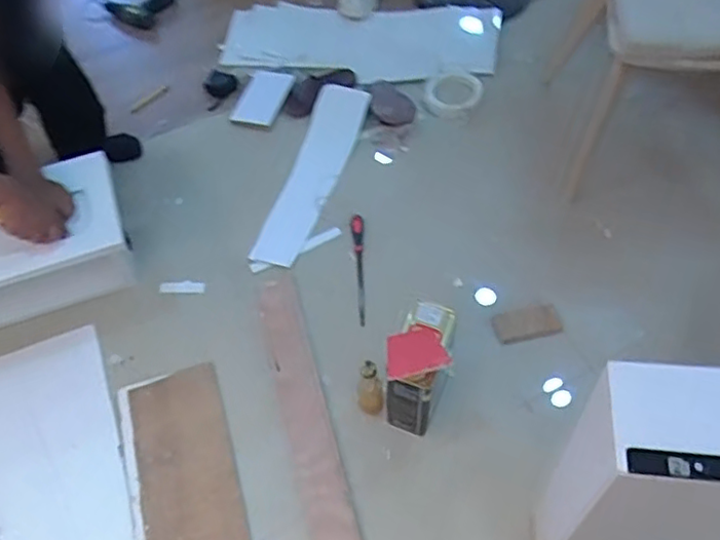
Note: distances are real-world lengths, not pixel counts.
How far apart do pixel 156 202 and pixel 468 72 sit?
38.93 inches

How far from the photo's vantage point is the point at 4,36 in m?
1.559

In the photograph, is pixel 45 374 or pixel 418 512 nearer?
pixel 418 512

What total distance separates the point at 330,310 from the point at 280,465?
39.2cm

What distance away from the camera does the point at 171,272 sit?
1.547 meters

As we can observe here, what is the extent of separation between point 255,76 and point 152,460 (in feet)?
3.936

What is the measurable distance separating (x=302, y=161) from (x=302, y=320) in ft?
1.774

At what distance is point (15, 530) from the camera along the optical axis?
1.242 metres

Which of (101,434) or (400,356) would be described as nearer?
(400,356)

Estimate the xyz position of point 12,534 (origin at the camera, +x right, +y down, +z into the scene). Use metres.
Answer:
(-0.665, 0.507, 1.237)

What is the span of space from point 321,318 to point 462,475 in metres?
0.483

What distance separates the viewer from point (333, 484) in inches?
48.94

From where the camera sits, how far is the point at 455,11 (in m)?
2.085

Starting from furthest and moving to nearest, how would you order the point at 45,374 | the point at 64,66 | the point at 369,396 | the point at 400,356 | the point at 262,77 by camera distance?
the point at 262,77 > the point at 64,66 > the point at 45,374 > the point at 369,396 > the point at 400,356

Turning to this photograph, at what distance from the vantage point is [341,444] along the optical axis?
1273mm

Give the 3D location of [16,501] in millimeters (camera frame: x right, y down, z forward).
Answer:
(-675, 456, 1271)

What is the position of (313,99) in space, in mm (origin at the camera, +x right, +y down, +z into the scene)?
(-135, -500, 1890)

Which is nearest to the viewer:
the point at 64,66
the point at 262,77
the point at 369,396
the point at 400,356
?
the point at 400,356

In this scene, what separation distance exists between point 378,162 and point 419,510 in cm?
100.9

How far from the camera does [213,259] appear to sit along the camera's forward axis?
1.556m

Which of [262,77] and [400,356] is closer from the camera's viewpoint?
[400,356]

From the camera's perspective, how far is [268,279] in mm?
1539

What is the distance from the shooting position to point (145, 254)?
5.131 feet
